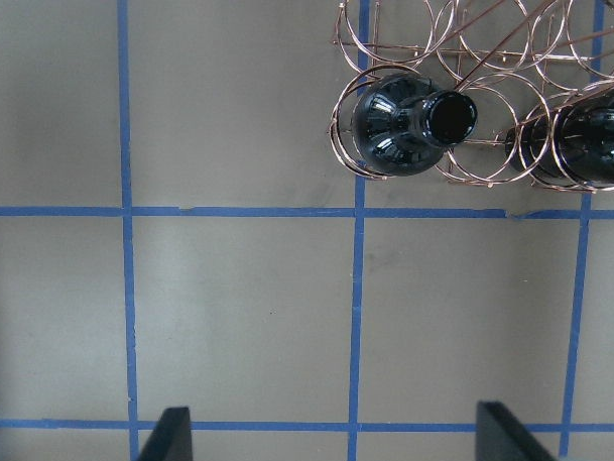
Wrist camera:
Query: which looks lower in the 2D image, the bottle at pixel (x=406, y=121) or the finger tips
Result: the finger tips
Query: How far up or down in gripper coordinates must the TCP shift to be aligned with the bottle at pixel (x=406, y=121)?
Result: up: 0.120m
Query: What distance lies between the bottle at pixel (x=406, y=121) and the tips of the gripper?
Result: approx 0.189m
